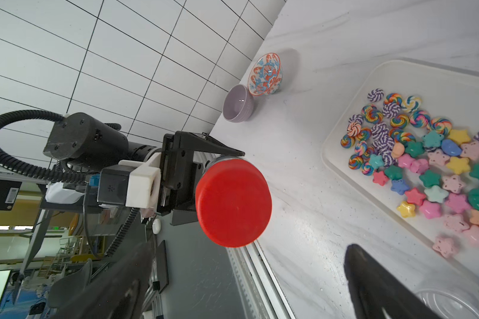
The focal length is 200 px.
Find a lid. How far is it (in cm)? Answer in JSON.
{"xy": [232, 189], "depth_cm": 16.6}
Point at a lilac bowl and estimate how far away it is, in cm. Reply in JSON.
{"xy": [234, 105], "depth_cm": 66.2}
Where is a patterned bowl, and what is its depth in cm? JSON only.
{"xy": [266, 75], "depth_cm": 61.1}
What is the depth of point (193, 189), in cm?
29.6
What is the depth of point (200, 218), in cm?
16.3
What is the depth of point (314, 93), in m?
0.489
